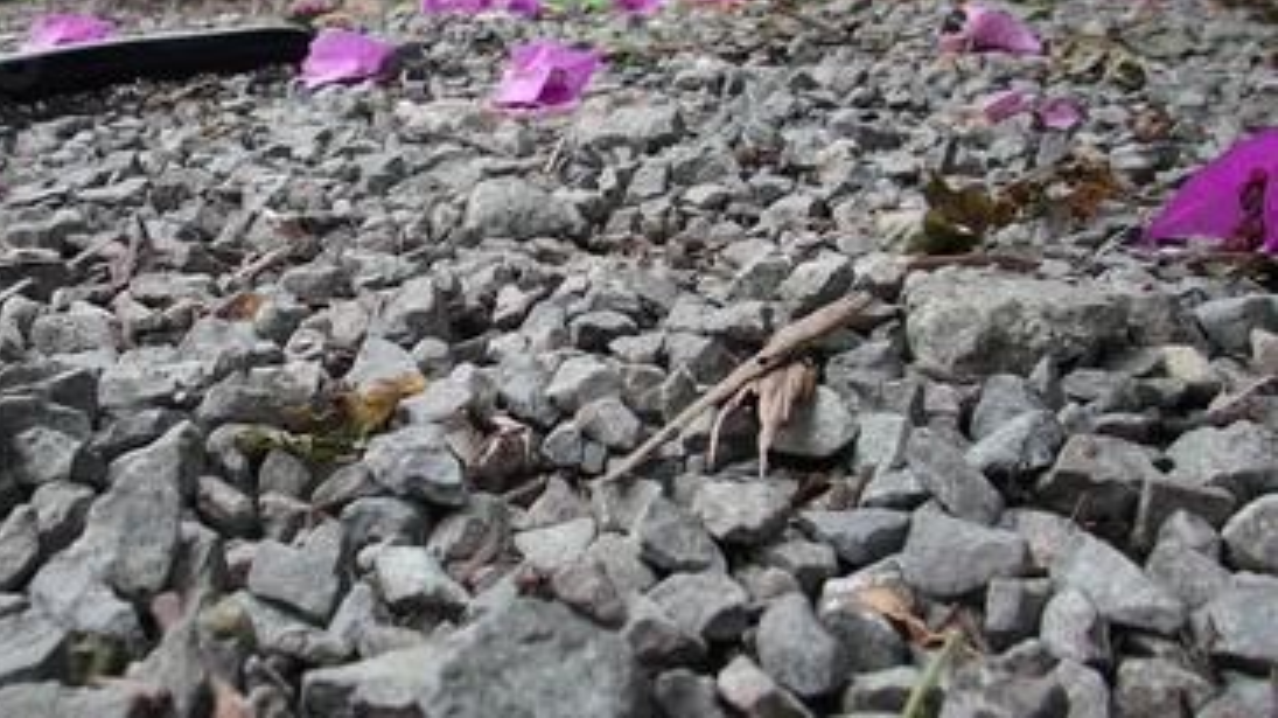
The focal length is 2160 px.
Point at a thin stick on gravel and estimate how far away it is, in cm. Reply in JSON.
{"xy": [751, 373], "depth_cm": 42.0}
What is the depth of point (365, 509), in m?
0.387
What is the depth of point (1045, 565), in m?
0.366
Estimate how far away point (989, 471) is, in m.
0.390
